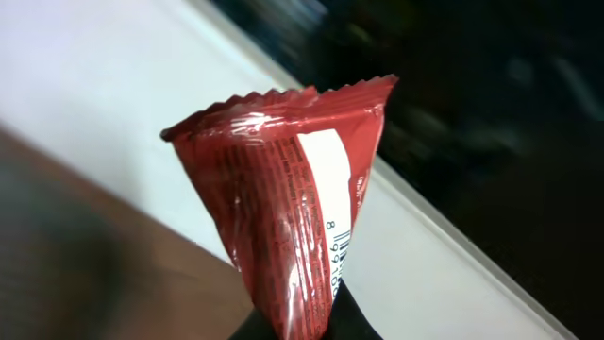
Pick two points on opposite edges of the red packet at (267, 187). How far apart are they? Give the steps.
Physical size ≈ 4.0 cm
Edge pixels: (182, 164), (357, 213)
Size in pixels = sqrt((357 - 182)^2 + (213 - 164)^2) = 182 px
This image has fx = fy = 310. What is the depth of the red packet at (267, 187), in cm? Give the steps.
Depth = focal length * physical size / size in pixels = 310 * 4.0 / 182 = 6.8 cm
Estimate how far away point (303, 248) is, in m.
0.062
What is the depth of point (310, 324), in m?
0.060
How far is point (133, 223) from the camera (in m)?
0.576
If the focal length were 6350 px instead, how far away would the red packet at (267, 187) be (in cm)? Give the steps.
Depth = focal length * physical size / size in pixels = 6350 * 4.0 / 182 = 139.6 cm
